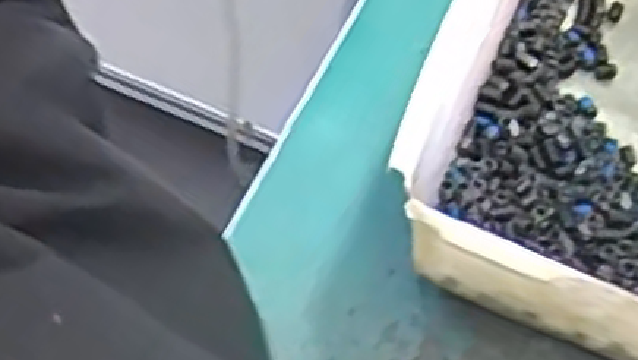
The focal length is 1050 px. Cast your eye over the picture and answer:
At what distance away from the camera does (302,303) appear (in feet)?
1.10

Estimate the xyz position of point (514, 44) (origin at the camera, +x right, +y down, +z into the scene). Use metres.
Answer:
(0.072, -0.050, 0.379)

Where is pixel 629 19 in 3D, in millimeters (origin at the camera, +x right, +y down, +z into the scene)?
(125, -64, 409)

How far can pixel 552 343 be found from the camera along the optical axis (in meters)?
0.33

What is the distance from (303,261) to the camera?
0.35 metres

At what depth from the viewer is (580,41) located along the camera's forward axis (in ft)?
1.29

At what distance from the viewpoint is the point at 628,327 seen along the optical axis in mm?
295

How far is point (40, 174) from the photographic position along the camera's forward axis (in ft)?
0.86

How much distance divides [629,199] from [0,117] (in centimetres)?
20.1

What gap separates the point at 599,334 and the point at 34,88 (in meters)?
0.17

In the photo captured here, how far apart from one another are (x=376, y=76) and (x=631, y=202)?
0.11m

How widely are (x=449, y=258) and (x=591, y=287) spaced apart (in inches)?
1.63

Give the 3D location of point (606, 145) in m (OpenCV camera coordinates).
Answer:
(0.101, -0.012, 0.359)

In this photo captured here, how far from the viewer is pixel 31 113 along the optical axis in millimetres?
270

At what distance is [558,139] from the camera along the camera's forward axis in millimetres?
354

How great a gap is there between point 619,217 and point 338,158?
10.0 centimetres

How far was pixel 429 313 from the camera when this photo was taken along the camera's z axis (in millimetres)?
333

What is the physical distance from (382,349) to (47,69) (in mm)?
127
